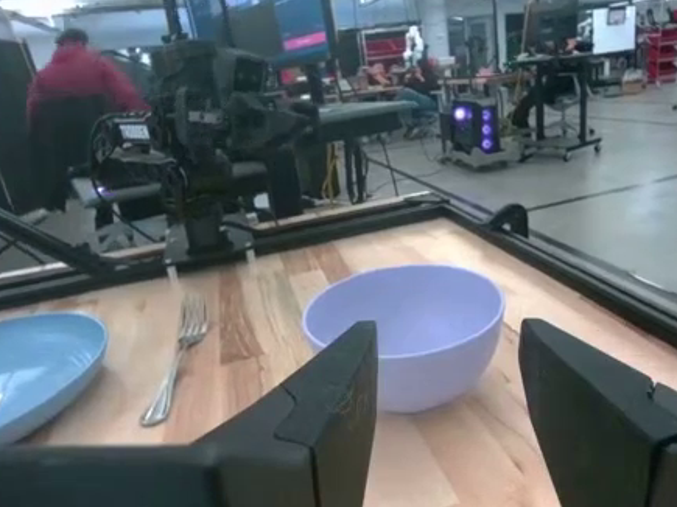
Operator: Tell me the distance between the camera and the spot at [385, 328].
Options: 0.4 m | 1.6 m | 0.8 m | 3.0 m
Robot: 0.4 m
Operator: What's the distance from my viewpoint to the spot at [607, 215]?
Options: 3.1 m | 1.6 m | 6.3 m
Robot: 3.1 m
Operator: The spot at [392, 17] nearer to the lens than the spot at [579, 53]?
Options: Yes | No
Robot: No
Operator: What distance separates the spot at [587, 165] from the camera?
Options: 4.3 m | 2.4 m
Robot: 4.3 m
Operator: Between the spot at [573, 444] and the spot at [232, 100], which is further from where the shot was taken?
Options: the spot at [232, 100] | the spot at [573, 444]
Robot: the spot at [232, 100]
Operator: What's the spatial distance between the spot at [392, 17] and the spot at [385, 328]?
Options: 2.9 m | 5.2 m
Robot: 5.2 m
